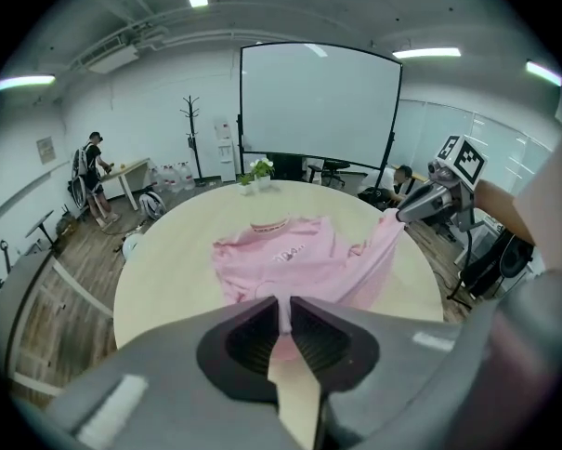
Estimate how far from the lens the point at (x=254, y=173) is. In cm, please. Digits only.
63.9
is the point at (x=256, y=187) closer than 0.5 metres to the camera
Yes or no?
no
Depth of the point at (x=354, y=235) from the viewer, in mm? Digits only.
431
